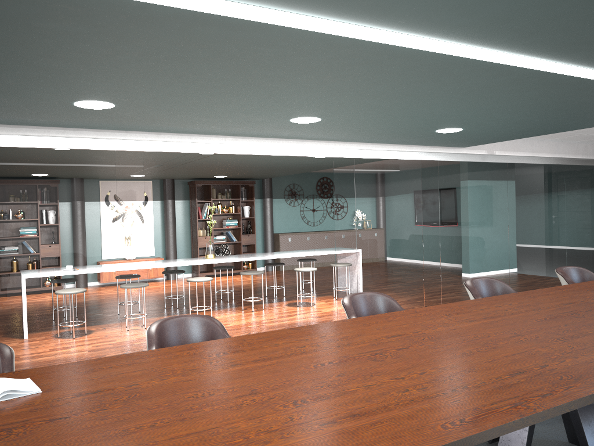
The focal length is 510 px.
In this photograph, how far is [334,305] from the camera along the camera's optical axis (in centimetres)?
709

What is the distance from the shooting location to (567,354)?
204 cm

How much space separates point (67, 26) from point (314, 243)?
10.0 metres

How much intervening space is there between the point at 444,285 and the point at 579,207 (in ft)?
9.75

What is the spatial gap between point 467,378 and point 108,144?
11.9 ft

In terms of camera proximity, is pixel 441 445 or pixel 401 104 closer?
pixel 441 445

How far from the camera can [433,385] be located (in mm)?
1729

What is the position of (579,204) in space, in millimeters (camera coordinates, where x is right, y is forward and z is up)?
(4256, 7757, 276)

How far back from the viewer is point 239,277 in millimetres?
10464

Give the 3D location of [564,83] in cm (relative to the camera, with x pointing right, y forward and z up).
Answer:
(163, 313, 85)

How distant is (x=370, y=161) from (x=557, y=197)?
3423 mm

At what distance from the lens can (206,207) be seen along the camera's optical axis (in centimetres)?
1055

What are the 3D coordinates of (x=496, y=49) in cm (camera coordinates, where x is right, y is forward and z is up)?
(93, 239, 81)

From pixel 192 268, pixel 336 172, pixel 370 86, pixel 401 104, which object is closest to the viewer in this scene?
pixel 370 86

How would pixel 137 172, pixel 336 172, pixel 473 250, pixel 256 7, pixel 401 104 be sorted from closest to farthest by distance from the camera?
1. pixel 256 7
2. pixel 401 104
3. pixel 137 172
4. pixel 336 172
5. pixel 473 250

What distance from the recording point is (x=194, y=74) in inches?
106

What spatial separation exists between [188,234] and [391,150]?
606 centimetres

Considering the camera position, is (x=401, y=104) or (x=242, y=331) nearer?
(x=401, y=104)

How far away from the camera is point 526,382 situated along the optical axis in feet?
5.70

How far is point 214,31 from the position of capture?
205cm

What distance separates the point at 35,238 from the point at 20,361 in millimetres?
980

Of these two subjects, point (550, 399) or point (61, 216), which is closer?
point (550, 399)

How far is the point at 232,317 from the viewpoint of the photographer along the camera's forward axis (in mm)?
6428
